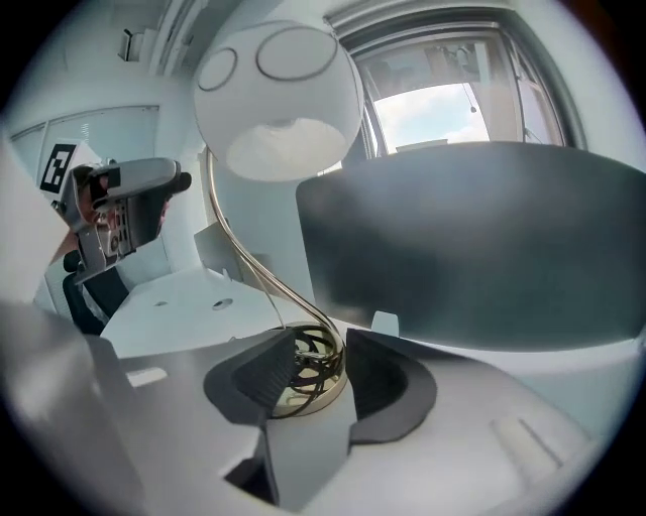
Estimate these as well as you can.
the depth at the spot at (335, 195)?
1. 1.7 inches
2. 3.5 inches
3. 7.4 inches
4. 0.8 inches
3
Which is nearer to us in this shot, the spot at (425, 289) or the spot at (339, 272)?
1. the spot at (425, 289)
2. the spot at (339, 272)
1
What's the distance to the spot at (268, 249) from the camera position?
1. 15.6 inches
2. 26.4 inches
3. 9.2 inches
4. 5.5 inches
2
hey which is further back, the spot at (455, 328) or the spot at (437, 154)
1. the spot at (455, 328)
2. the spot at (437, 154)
1
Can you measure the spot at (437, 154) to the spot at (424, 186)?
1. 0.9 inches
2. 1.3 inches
2
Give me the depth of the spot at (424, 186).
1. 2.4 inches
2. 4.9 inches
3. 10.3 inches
2
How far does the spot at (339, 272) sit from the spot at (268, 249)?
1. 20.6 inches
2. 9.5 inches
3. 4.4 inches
1
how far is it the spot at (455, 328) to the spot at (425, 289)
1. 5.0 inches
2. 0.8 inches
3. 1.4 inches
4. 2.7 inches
4
